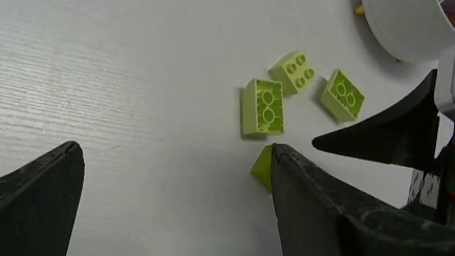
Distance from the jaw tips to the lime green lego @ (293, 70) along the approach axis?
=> 19 cm
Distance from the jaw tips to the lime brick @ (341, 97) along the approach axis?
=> 19 cm
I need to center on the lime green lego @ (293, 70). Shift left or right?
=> right
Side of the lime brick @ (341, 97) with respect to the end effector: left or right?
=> right
